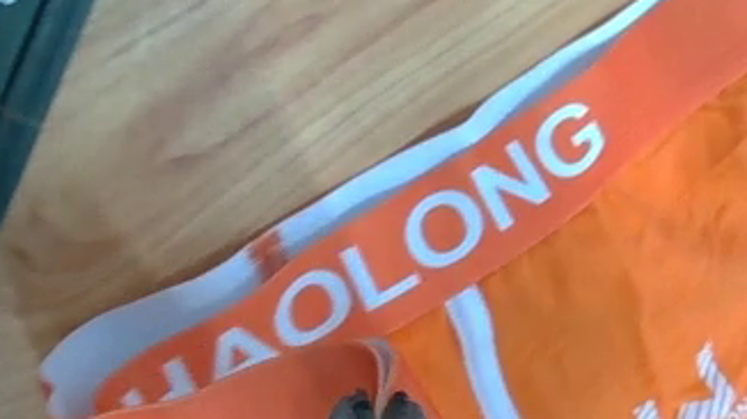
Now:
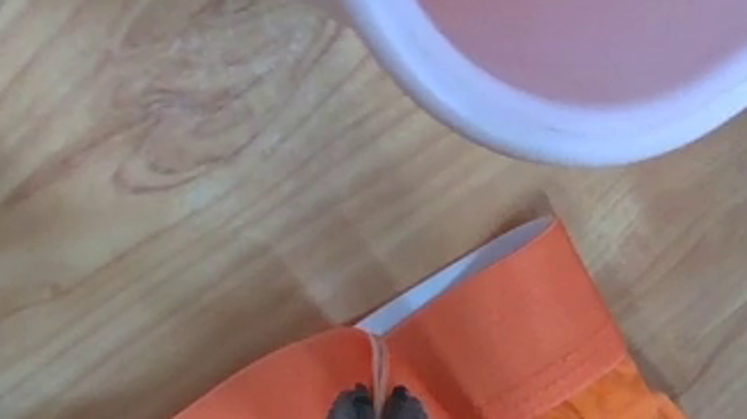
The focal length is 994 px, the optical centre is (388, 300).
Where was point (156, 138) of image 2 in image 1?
out of view
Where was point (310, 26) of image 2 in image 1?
out of view
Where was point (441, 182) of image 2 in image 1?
out of view
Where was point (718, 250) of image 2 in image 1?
out of view
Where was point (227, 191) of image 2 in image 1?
out of view
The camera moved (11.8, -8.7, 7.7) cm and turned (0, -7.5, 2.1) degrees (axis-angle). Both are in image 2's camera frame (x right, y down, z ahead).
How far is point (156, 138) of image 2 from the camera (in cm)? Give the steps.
Match in image 1: out of view, so can't triangulate
Depth by eye ≈ 15.6 cm
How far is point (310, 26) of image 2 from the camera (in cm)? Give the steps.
Match in image 1: out of view, so can't triangulate
Depth by eye ≈ 16.0 cm
